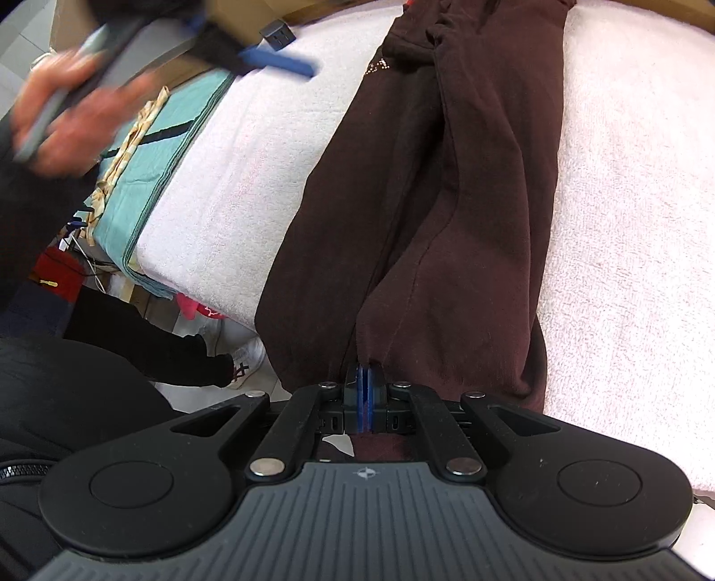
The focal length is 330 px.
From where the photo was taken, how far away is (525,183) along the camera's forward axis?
0.153 m

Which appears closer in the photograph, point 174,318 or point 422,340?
point 422,340

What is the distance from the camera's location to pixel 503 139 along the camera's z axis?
15.4cm

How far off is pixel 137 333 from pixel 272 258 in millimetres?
674

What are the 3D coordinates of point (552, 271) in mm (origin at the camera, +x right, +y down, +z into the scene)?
(101, -18, 158)

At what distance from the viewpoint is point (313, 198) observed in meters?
0.230

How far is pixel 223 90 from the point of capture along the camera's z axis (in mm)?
436

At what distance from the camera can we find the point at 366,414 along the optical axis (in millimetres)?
99

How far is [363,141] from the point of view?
0.224 m

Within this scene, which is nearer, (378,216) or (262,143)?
(378,216)

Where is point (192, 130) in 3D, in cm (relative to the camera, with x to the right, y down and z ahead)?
(-27.5, -27.7, 42.6)

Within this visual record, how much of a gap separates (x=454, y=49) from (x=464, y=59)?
10mm

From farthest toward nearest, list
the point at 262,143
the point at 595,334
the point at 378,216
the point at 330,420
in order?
the point at 262,143, the point at 378,216, the point at 595,334, the point at 330,420

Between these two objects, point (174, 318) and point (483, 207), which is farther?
point (174, 318)

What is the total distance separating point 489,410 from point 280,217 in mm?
230

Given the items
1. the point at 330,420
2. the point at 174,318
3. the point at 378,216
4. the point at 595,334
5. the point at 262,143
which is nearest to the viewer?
the point at 330,420

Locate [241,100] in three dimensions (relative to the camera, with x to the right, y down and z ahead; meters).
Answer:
(-0.173, -0.286, 0.381)

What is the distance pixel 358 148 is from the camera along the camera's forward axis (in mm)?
224

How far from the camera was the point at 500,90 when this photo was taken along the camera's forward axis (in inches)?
6.43

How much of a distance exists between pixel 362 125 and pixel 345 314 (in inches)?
5.80

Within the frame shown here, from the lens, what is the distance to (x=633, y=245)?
14.0cm

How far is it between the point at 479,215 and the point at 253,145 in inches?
10.83

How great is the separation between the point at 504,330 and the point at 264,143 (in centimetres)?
30.0
